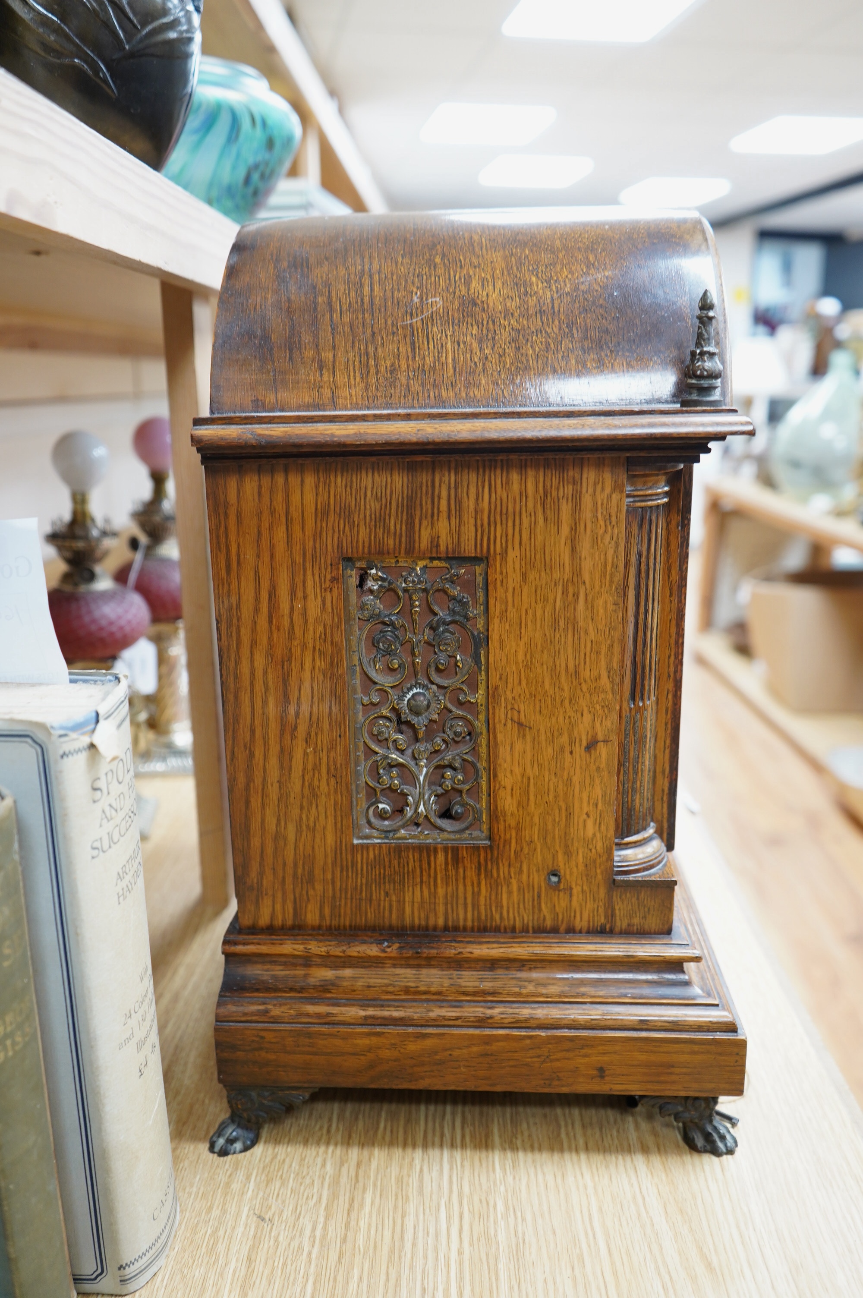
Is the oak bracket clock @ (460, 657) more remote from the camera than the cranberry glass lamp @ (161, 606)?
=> no
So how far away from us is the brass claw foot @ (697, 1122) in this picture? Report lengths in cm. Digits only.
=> 60.2
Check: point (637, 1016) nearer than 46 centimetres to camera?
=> no
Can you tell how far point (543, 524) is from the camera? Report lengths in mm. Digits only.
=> 573
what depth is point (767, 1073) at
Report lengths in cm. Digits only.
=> 64.4
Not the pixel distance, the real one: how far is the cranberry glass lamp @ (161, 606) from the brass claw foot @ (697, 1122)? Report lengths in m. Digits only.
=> 0.546
